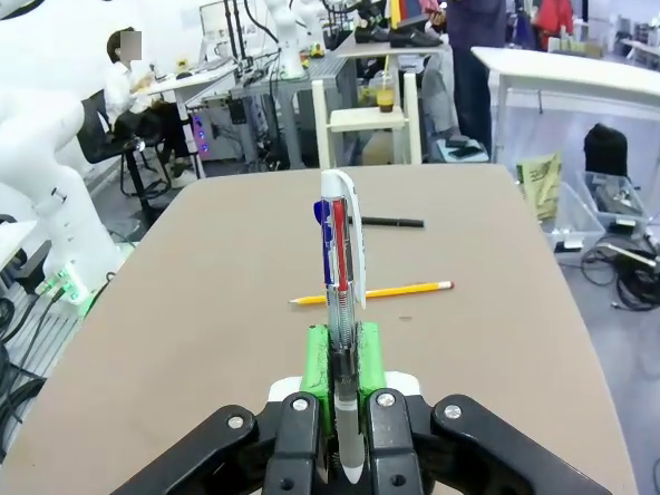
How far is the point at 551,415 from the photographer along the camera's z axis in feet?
0.93

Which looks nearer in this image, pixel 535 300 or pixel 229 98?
pixel 535 300

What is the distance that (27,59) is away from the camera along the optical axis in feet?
6.22

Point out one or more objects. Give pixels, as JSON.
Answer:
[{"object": "pen", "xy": [341, 246]}]

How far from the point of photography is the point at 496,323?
379mm

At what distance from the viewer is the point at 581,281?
5.264 feet

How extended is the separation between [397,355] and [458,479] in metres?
0.28

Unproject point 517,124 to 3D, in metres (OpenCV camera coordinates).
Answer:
(1.668, -1.112, 3.233)

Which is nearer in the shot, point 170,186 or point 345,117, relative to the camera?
point 345,117

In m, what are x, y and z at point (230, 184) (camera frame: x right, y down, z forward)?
(-0.184, -0.117, 0.726)

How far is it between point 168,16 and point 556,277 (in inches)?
138.87

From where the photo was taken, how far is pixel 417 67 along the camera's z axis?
2.87 metres

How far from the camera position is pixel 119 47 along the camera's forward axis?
6.744 ft

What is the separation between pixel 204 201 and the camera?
2.244 feet

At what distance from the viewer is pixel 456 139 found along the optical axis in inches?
70.74

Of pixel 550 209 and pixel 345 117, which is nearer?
pixel 345 117

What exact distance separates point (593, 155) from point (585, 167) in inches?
5.44

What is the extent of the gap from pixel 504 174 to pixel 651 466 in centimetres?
111.8
